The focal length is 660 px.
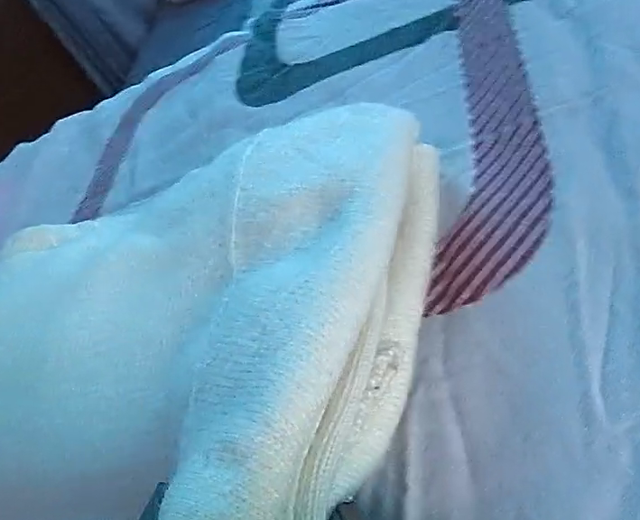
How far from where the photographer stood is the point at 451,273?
188 millimetres

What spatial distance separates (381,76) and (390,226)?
0.145m

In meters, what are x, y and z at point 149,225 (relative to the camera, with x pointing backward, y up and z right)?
(-0.200, 0.011, -0.051)

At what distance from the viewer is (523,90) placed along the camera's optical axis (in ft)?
0.730

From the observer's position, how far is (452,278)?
7.34 inches

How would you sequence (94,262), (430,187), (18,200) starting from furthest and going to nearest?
(18,200) → (94,262) → (430,187)

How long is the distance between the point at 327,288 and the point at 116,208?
0.766 feet

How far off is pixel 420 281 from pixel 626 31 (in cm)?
13.5

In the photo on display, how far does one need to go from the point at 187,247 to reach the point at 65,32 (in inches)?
74.19

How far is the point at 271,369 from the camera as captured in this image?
0.126m

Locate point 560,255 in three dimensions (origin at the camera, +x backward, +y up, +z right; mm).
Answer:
(-172, 2, 64)

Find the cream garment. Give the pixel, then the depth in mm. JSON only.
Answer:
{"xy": [286, 295], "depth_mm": 138}

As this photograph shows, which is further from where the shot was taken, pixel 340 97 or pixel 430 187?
pixel 340 97

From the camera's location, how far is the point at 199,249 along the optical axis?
0.178m

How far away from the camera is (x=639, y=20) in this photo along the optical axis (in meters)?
0.213

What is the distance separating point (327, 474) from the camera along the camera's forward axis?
0.122 metres

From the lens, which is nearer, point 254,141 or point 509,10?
point 254,141

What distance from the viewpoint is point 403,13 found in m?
0.307
